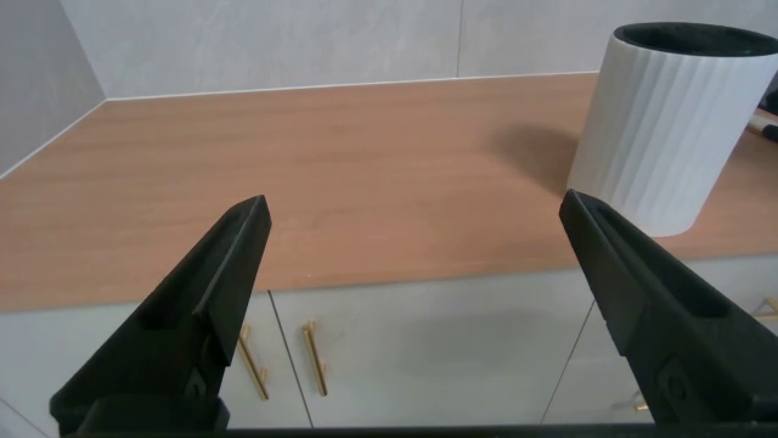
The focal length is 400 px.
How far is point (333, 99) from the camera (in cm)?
83.1
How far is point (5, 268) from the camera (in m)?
0.44
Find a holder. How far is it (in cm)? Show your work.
Pixel: (669, 122)
Edge pixels: (599, 75), (734, 148)
Apparent size = √((734 − 599)² + (148 − 75)²) = 153 px
True size ≈ 15.1 cm
Depth = focal length × true size ÷ apparent size = 400 × 15.1 ÷ 153 = 39.5 cm
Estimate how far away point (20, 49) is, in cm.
65.9
